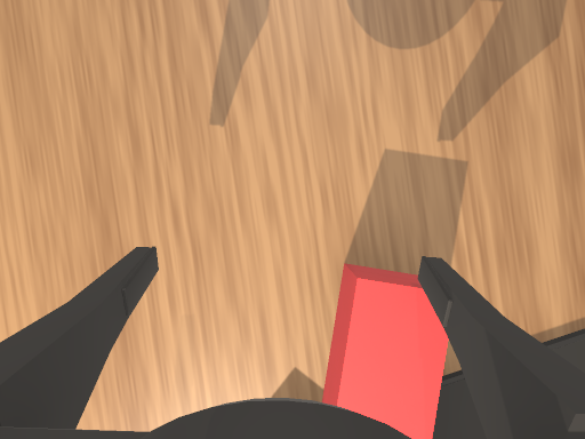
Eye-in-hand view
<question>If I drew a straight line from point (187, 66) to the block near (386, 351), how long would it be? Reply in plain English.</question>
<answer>~0.182 m</answer>
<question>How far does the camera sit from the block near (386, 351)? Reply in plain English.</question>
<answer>Depth: 0.167 m.</answer>
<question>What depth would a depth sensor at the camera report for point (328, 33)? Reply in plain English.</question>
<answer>Depth: 0.218 m.</answer>
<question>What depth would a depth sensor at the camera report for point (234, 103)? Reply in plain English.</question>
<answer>Somewhere near 0.219 m.</answer>
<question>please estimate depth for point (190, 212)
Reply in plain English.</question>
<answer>0.220 m, roughly.</answer>
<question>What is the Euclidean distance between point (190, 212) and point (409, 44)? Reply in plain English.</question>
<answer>Roughly 0.155 m in a straight line.</answer>
